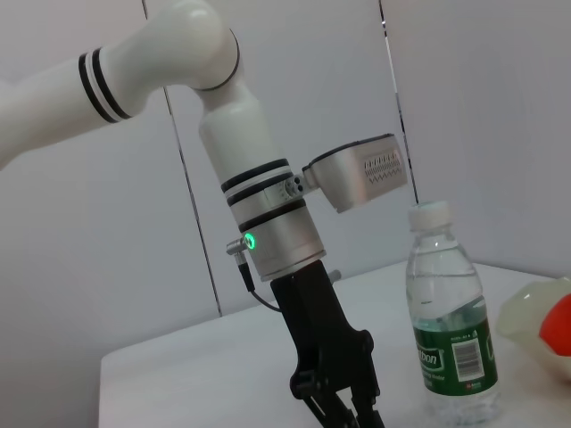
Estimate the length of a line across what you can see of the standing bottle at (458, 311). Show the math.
Physical size ≈ 5.8 cm
Edges: (411, 321), (486, 306)
Size in pixels = √((486 - 411)² + (321 - 306)²) = 76 px
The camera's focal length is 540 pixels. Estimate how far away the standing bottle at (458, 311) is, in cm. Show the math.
Depth = focal length × physical size / size in pixels = 540 × 5.8 / 76 = 41.2 cm
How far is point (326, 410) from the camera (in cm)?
37.8
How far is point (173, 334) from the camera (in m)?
0.858
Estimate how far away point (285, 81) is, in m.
0.904
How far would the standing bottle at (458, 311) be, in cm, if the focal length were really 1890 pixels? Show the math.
Depth = focal length × physical size / size in pixels = 1890 × 5.8 / 76 = 144.2 cm
